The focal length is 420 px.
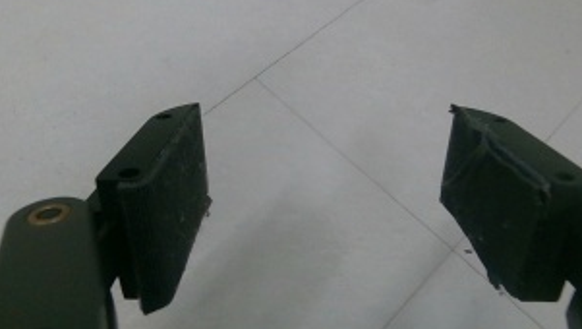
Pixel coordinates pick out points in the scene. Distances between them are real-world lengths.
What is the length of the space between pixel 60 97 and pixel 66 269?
0.113 metres

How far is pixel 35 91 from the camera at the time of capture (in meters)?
0.157

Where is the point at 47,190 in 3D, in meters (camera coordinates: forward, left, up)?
(0.139, 0.080, -0.009)

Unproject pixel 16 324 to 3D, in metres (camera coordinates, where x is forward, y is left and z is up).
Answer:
(0.054, 0.036, -0.021)

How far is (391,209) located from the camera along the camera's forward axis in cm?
13.4

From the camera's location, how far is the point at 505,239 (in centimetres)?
8.2

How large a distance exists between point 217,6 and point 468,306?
14.7 cm

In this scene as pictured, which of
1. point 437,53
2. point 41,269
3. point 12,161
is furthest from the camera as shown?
point 437,53

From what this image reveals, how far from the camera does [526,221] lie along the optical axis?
0.075 meters

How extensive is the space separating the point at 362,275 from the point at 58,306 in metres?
0.087

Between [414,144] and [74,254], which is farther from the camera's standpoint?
[414,144]

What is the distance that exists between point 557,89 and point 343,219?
0.322 ft

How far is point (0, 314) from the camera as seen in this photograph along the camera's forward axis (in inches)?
2.20

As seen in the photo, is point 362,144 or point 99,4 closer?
point 362,144

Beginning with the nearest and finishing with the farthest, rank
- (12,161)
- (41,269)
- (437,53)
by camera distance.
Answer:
1. (41,269)
2. (12,161)
3. (437,53)

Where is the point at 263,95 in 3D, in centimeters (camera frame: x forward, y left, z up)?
(15.6, 1.0, 2.5)

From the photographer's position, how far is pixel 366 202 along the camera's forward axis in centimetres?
13.6

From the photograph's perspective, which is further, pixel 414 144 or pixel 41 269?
pixel 414 144

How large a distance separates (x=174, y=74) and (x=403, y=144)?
3.49 inches

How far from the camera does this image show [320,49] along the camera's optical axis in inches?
6.56

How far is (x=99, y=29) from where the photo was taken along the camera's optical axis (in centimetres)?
17.2

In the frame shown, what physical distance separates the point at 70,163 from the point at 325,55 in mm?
100

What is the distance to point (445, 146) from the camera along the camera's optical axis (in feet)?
0.477
